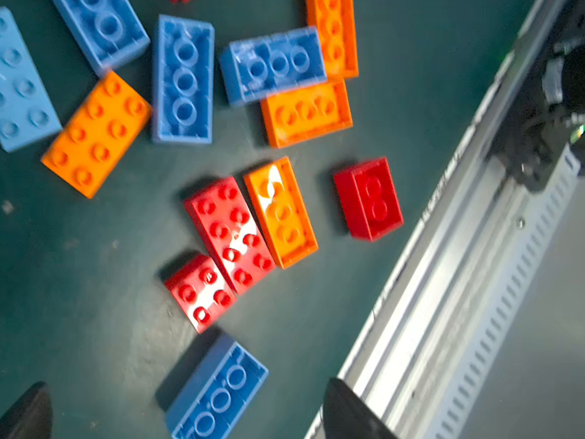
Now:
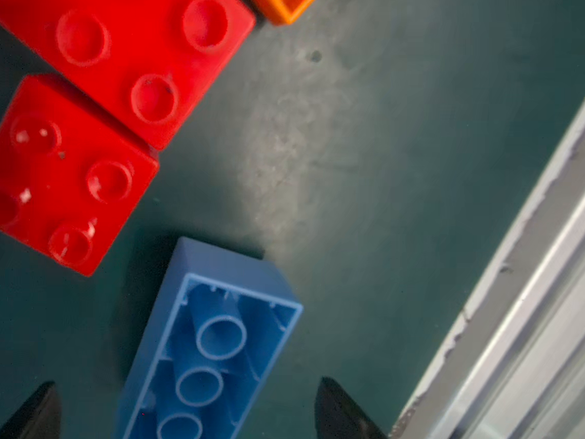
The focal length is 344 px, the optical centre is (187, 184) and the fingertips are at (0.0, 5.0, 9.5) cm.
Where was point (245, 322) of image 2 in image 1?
[246, 372]
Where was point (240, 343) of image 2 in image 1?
[242, 381]
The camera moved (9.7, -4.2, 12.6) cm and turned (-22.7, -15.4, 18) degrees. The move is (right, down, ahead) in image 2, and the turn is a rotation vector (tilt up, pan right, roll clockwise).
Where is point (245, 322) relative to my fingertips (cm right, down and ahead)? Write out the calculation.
Same point in image 1: (246, 372)
Lens distortion: small, but non-square pixels can throw off triangulation
Depth ≈ 9.9 cm
Right of the camera ≈ 1.6 cm
Down from the camera ≈ 3.7 cm
Offset = (right, down, depth) − fingertips = (1.6, 3.7, 9.9) − (0.0, 5.0, 9.5) = (1.6, -1.3, 0.4) cm
Is that point where the fingertips would close? maybe
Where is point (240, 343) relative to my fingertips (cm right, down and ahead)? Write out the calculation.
Same point in image 1: (242, 381)
Lens distortion: small, but non-square pixels can throw off triangulation
Depth ≈ 9.0 cm
Right of the camera ≈ 1.4 cm
Down from the camera ≈ 3.9 cm
Offset = (right, down, depth) − fingertips = (1.4, 3.9, 9.0) − (0.0, 5.0, 9.5) = (1.4, -1.1, -0.5) cm
Is that point where the fingertips would close? maybe
